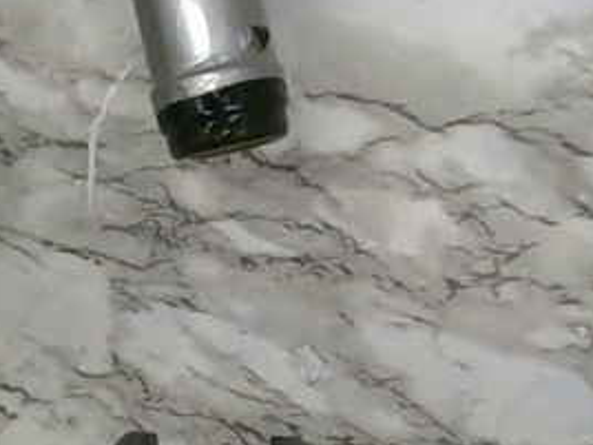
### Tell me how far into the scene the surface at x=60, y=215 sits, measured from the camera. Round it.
0.25 m

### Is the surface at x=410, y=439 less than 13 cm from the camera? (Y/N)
N

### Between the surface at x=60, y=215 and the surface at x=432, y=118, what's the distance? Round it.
0.10 m

